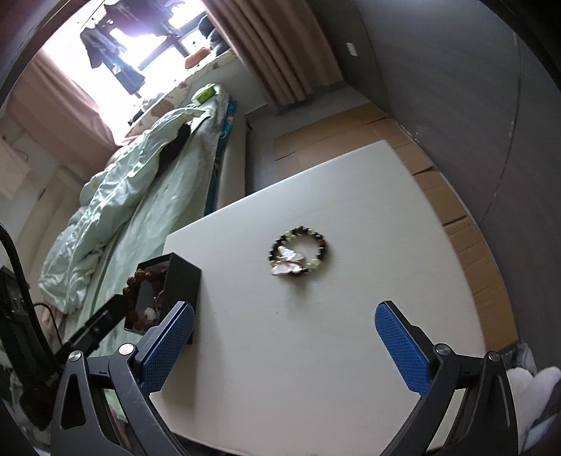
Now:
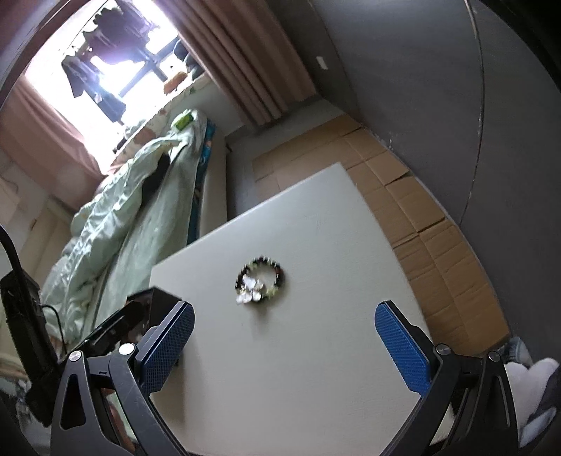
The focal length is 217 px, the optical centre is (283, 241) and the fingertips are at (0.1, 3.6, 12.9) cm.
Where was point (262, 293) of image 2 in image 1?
[301, 265]
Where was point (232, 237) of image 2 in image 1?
[266, 205]
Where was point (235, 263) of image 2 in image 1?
[269, 232]
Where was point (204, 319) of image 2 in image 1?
[229, 291]
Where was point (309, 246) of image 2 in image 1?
[357, 219]
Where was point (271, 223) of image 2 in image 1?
[311, 193]
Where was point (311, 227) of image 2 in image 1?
[358, 200]
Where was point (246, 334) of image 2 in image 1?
[280, 310]
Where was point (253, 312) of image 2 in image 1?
[290, 285]
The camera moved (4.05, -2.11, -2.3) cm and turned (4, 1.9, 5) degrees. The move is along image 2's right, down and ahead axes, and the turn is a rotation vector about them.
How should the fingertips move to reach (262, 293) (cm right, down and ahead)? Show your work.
Match in image 1: (301, 265)
Lens distortion: small
With the camera's turn undone = (301, 265) rotated by (-4, -1.9, -5) degrees = (297, 279)
Disparity in x = 297 - 262 = 35 px
Pixels from centre = 297 - 283 = 14 px
Depth = (focal length * move right - pixels from centre * move ahead) / disparity = (217 * 4.05 - 14 * (-2.3)) / 35 = (878.85 - (-32.2)) / 35 = 911.05 / 35 = 26.0 cm
Right of the camera: about -2.6 cm
Down from the camera: about 6.4 cm
Offset = (right, down, depth) - fingertips = (-2.6, 6.4, 26.0) - (0.1, 3.6, 12.9) = (-2.7, 2.8, 13.1) cm
If I closed now, would that point be between the fingertips? no
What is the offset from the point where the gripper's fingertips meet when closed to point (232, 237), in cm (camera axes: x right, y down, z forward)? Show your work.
Match in image 1: (266, 205)
Lens distortion: small
With the camera's turn undone = (266, 205) rotated by (-4, -1.9, -5) degrees = (257, 222)
Disparity in x = 257 - 232 = 25 px
Pixels from centre = 257 - 283 = -26 px
Depth = (focal length * move right - pixels from centre * move ahead) / disparity = (217 * 4.05 - (-26) * (-2.3)) / 25 = (878.85 - 59.8) / 25 = 819.05 / 25 = 32.8 cm
Right of the camera = (x - centre x) * depth / focal length = (232 - 283) * 32.8 / 217 = -7.7 cm
Down from the camera = (y - centre y) * depth / focal length = (237 - 241) * 32.8 / 217 = -0.6 cm
Offset = (right, down, depth) - fingertips = (-7.7, -0.6, 32.8) - (0.1, 3.6, 12.9) = (-7.8, -4.2, 19.9) cm
If I closed now, would that point be between the fingertips? no
